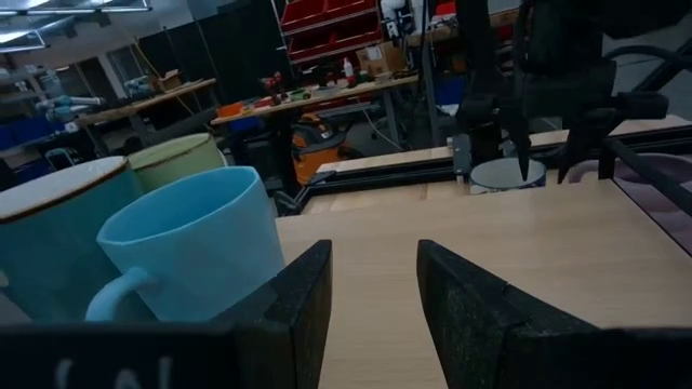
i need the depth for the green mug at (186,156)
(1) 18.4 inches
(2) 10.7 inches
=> 2
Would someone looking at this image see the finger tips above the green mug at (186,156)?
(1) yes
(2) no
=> 2
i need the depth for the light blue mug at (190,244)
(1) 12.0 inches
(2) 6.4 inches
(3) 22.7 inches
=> 2
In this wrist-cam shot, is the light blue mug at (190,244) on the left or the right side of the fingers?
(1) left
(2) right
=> 1
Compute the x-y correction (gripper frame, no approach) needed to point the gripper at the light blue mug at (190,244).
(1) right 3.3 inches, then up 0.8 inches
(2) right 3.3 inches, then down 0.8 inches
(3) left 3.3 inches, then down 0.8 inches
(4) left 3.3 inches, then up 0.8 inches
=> 3
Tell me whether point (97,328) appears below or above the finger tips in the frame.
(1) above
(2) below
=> 2
